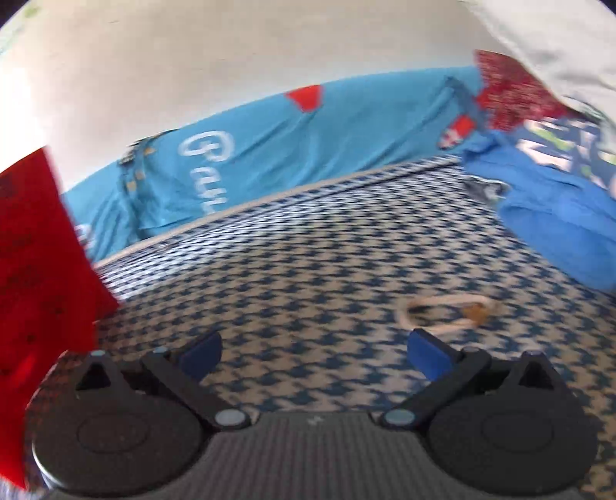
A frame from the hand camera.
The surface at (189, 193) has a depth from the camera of 0.417 m.
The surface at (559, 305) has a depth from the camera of 0.167 m.
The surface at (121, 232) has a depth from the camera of 0.420 m.
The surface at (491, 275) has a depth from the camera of 0.219 m.
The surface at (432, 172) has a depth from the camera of 0.409 m.
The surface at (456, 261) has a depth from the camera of 0.243 m.
